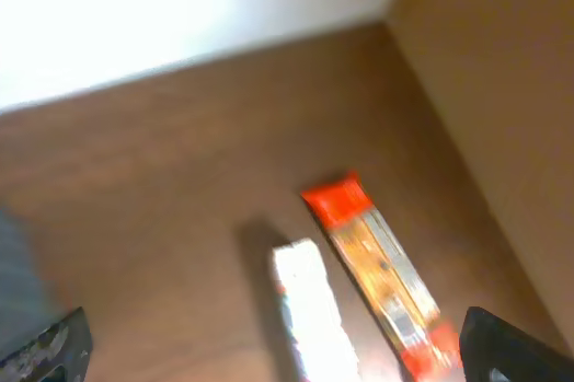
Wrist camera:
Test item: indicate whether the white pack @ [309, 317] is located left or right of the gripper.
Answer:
right
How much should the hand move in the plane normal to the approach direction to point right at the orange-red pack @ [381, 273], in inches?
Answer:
right 5.3, down 8.8
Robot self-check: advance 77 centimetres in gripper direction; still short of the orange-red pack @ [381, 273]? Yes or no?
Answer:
no
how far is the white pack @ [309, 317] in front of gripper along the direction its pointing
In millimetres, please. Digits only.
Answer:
243
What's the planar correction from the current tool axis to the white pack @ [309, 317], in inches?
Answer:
right 1.3, down 8.9
